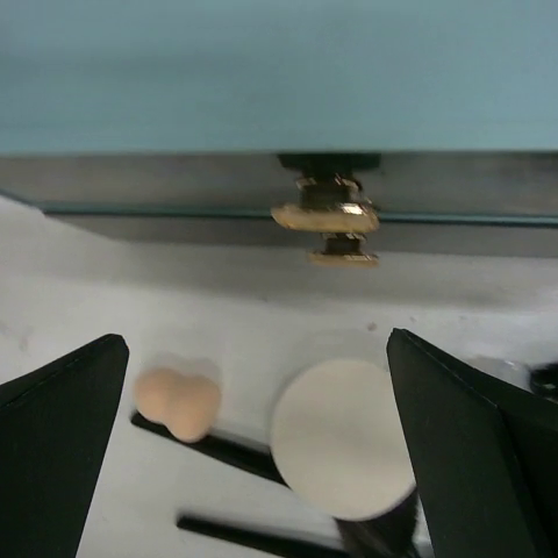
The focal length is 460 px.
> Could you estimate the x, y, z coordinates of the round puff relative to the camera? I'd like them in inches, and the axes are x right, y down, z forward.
(1.6, 3.5, 10.4)
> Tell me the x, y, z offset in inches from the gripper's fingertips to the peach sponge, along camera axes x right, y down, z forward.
(-2.0, 2.0, 4.8)
